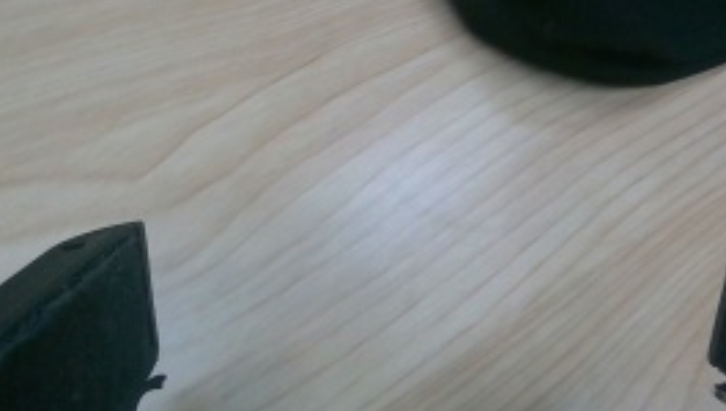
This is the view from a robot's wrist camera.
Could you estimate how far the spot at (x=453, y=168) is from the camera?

15 cm

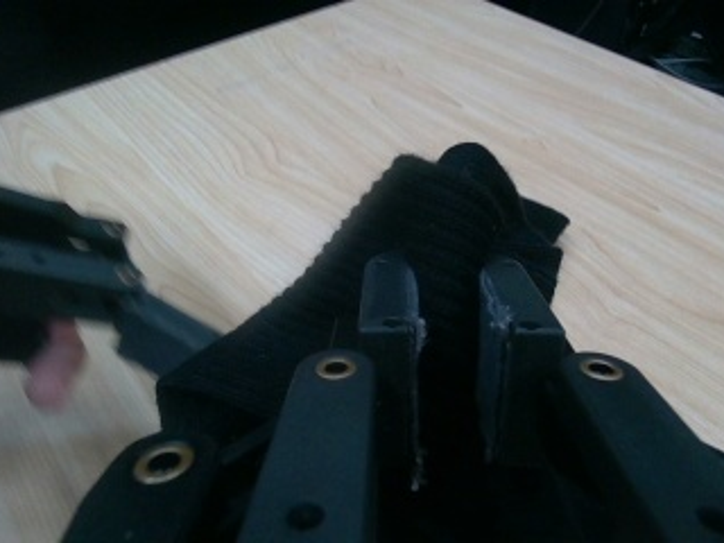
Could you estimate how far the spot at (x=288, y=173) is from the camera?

35 cm

